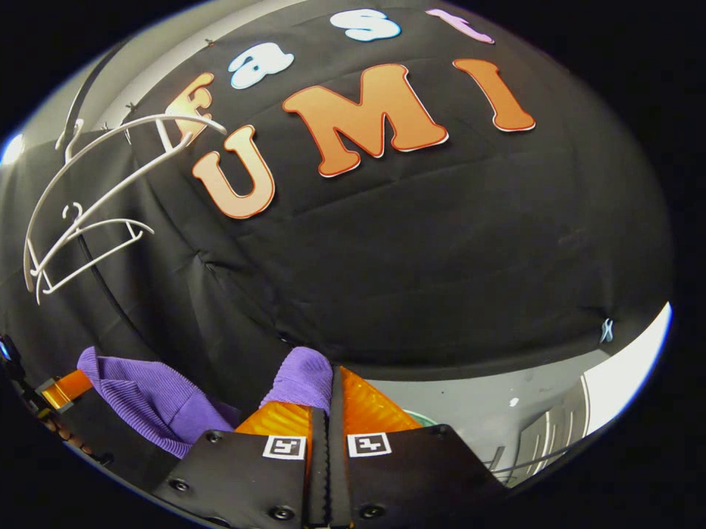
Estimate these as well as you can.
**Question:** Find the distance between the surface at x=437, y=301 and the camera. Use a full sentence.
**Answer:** In camera coordinates, the surface at x=437, y=301 has a depth of 79.0 cm.

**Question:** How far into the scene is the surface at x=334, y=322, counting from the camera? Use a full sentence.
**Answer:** The surface at x=334, y=322 has a depth from the camera of 93.7 cm.

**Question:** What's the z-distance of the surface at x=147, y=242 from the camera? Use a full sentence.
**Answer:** The range from the camera to the surface at x=147, y=242 is 62.5 cm.

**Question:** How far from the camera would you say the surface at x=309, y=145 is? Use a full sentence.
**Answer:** From the viewpoint of this photo, the surface at x=309, y=145 is 58.0 cm away.

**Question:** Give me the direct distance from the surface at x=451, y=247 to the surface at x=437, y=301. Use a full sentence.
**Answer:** A straight line from the surface at x=451, y=247 to the surface at x=437, y=301 would be 23.5 cm long.

